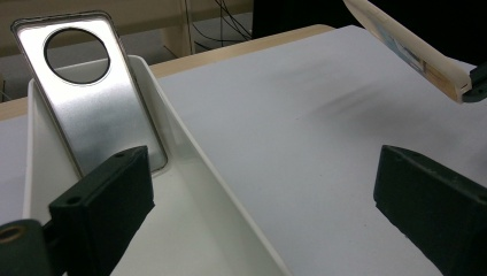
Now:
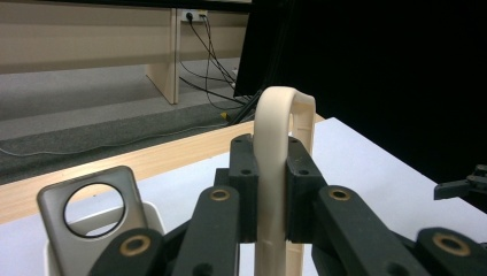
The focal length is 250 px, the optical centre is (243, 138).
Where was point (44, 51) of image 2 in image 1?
hidden
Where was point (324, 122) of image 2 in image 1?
[339, 30]
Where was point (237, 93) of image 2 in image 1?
hidden
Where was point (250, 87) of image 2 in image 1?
hidden
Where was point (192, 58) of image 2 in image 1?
[204, 16]
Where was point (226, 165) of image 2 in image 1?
[231, 68]
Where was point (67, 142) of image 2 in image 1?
hidden
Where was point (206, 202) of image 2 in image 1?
on the gripper
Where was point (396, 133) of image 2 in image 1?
hidden
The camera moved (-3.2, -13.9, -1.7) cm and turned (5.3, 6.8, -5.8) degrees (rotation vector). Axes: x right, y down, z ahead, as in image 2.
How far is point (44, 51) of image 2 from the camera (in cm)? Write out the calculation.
Same point in image 1: hidden, so can't triangulate
Estimated depth ≈ 125.9 cm
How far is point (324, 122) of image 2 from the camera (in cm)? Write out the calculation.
Same point in image 1: (339, 30)
Lens distortion: small
With the camera's turn undone = (339, 30) rotated by (-5.3, -6.8, 5.8) degrees = (312, 68)
Shift in y = 68 − 122 = -54 px
Pixels from centre = 68 − 138 = -70 px
Depth = (focal length × move down − pixels from centre × move ahead) ÷ shift = (250 × (-13.9) − (-70) × (-1.7)) ÷ (-54) = (-3475 − 119) ÷ (-54) = -3594 ÷ (-54) = 66.6 cm
